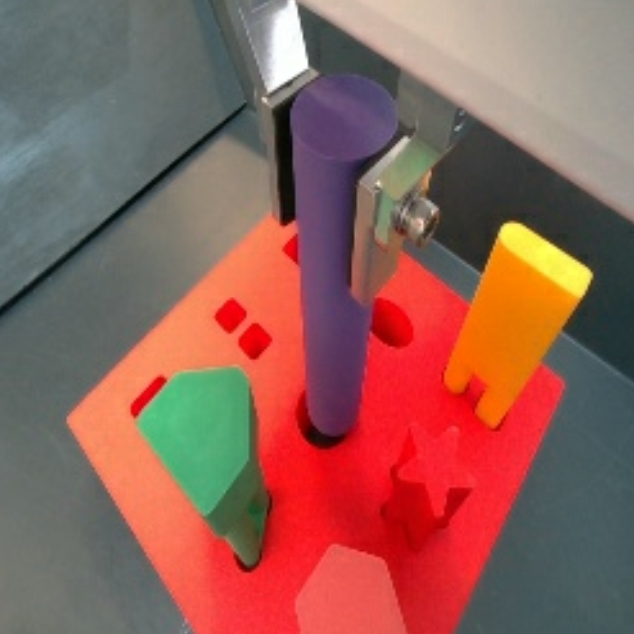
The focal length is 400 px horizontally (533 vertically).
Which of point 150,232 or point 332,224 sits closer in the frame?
point 332,224

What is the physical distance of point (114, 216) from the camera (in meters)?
0.400

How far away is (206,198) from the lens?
0.410 metres

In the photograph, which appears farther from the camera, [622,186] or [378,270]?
[378,270]

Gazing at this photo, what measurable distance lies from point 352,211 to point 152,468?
0.181 m

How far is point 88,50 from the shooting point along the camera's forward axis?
38.8cm

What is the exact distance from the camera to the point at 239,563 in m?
0.219

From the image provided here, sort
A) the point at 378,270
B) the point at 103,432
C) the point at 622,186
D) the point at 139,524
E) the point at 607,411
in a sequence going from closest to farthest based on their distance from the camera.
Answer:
the point at 622,186 → the point at 378,270 → the point at 139,524 → the point at 103,432 → the point at 607,411

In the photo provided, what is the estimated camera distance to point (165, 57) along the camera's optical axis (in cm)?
42.7

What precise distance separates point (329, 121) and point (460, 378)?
0.556 ft

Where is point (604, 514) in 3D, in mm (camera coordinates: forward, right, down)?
(274, 197, 102)

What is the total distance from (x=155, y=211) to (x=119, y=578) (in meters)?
0.256

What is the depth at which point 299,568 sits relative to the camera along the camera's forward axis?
21.4cm

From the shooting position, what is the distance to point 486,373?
22.9 cm

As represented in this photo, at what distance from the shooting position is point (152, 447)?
0.455 ft

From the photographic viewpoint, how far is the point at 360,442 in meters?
0.245

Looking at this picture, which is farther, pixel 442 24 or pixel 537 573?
pixel 537 573

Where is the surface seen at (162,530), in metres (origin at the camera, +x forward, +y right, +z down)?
(0.222, -0.086, 0.089)

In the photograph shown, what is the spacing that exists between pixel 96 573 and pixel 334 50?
15.95 inches

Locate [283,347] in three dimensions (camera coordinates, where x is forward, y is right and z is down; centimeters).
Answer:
(27.4, -2.3, 1.6)

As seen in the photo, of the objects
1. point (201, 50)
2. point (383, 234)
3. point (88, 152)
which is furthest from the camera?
point (201, 50)

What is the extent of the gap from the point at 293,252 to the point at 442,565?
7.91 inches

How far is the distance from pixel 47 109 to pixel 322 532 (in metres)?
0.376
